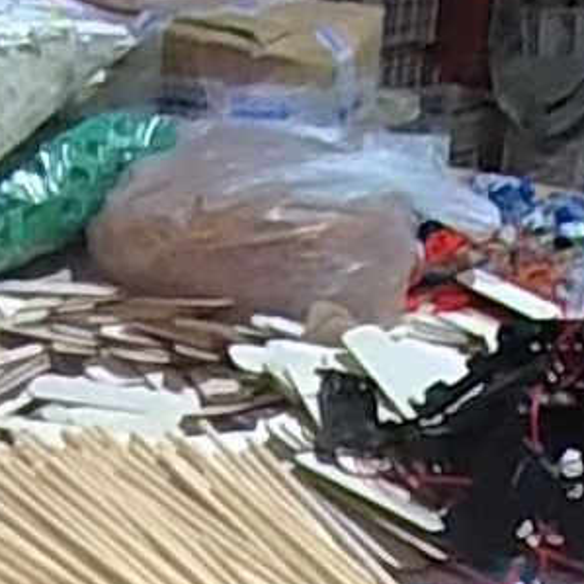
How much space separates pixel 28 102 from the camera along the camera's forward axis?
891 mm

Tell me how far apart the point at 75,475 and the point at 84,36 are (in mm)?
457

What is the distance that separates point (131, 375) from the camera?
0.738 m

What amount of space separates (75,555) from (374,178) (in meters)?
0.471

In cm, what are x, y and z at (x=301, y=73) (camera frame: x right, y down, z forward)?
(0.9, -20.6, 114.0)

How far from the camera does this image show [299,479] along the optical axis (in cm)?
60.6

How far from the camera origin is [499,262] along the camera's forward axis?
1014 mm

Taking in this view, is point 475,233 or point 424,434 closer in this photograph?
point 424,434

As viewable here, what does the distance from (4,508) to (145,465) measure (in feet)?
0.237

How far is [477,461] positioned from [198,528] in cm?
13.6

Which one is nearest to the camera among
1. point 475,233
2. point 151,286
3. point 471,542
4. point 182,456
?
point 471,542

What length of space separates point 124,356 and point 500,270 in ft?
1.268

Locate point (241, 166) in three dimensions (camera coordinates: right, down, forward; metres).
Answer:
(-0.038, -0.094, 0.904)

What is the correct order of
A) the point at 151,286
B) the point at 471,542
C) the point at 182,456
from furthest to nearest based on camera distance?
the point at 151,286
the point at 182,456
the point at 471,542

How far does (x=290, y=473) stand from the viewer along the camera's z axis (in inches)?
24.03

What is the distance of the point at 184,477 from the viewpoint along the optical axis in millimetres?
588

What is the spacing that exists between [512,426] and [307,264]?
33.7cm

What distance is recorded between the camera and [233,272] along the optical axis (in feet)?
2.802

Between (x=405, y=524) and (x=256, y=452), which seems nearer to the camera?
(x=405, y=524)

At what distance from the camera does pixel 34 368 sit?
74.0 cm

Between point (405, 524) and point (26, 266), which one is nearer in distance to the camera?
point (405, 524)

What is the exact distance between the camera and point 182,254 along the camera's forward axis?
2.837ft

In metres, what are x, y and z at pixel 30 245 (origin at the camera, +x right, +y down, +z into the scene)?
(-0.206, -0.036, 0.933)
